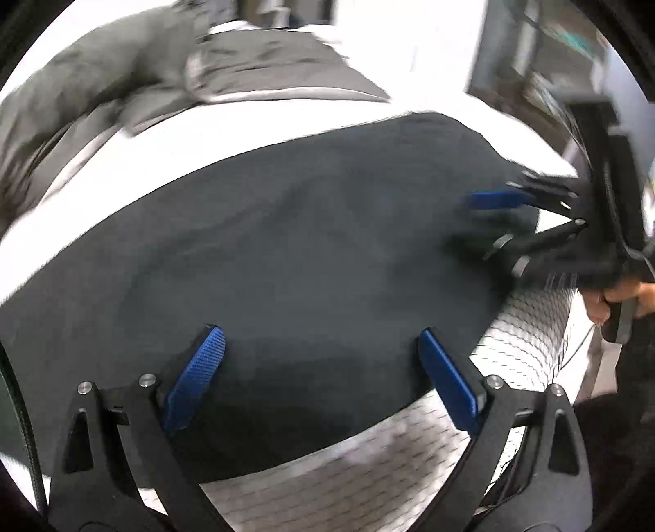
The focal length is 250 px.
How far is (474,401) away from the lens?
0.060 meters

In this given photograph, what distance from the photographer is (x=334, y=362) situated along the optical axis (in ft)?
0.438

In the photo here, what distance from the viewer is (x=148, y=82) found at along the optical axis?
40.7 centimetres

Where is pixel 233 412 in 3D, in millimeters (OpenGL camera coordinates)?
(-47, -81, -114)

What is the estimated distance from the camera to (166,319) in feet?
0.461

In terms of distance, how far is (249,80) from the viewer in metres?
0.508

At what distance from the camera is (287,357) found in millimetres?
134

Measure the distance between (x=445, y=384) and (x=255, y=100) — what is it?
24.83 inches

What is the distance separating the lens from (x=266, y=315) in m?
0.149

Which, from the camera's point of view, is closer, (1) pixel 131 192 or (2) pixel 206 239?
(2) pixel 206 239

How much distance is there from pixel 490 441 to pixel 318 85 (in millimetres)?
672

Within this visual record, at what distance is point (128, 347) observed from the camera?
0.124 m

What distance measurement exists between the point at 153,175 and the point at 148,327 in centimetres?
29.8

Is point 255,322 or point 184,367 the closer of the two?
point 184,367

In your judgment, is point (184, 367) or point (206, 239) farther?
point (206, 239)

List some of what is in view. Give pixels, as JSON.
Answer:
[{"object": "dark pants", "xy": [310, 242]}, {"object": "rumpled grey duvet", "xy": [122, 82]}, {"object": "bed", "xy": [409, 479]}]

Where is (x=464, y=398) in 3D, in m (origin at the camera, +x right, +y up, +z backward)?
(0.048, -0.046, -0.066)
